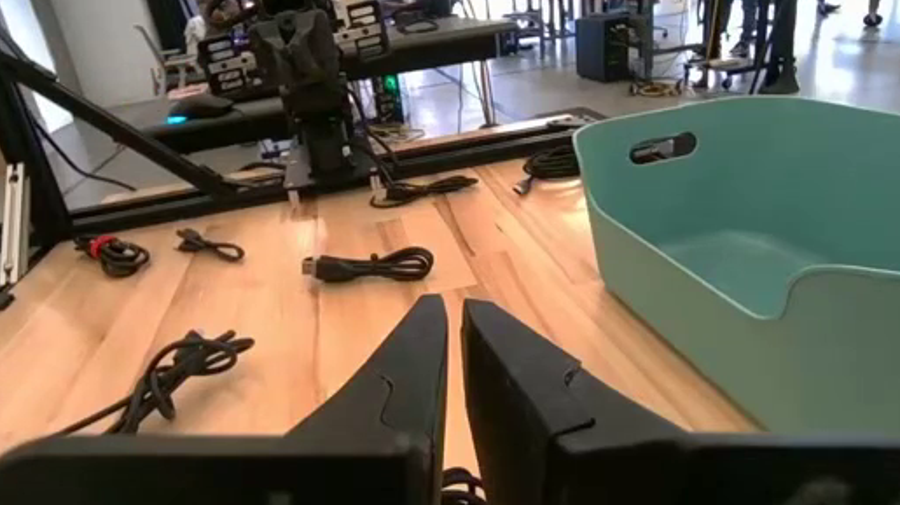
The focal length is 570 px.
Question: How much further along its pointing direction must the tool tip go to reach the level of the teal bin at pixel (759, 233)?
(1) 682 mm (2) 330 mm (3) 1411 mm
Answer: (2) 330 mm

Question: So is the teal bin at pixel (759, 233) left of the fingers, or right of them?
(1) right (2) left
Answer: (1) right

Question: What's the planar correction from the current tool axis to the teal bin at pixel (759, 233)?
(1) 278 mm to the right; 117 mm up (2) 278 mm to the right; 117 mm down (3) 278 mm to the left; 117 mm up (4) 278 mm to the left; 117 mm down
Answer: (2) 278 mm to the right; 117 mm down

